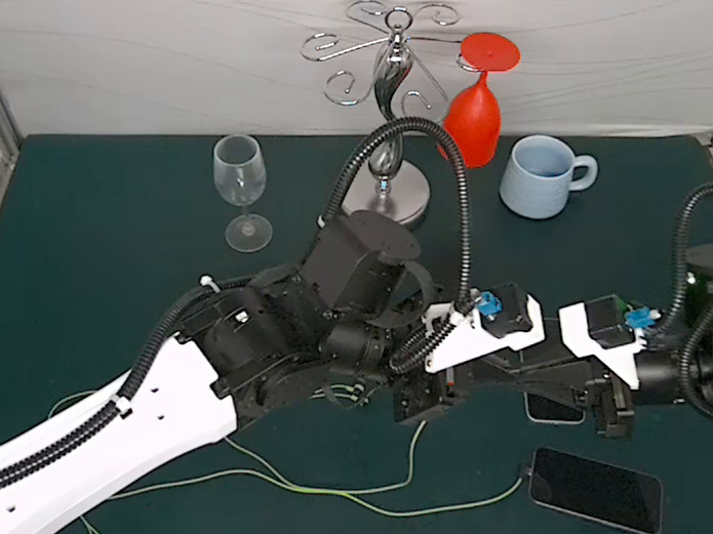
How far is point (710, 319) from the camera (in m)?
0.59
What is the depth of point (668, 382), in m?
0.61
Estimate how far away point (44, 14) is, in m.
1.08
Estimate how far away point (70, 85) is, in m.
1.20
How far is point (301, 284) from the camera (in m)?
0.53
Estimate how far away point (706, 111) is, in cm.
124.4
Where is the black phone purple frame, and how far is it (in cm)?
(565, 479), 87.5 cm
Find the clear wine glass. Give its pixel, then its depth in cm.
(238, 162), 99.0 cm
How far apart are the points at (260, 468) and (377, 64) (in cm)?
52.0
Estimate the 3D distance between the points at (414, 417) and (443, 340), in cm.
8.7
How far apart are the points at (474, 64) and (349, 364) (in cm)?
49.4
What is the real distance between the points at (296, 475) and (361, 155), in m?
0.52
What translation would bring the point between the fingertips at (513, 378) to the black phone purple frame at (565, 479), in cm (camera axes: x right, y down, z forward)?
11.3, 16.9, 23.0
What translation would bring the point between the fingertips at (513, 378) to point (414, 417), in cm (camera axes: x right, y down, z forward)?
-9.0, 1.7, -5.9
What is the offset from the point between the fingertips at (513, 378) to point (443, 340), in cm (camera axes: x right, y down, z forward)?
-7.5, -5.2, -11.1
